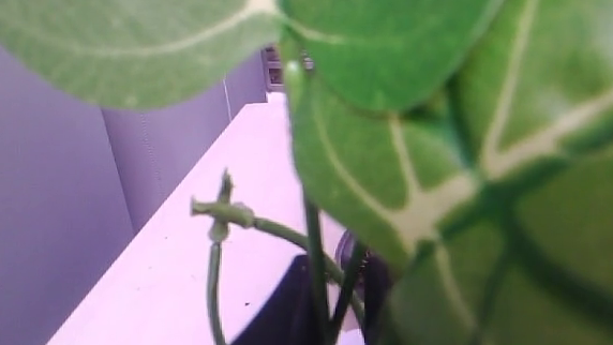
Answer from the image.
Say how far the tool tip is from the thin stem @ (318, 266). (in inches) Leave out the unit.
0.6
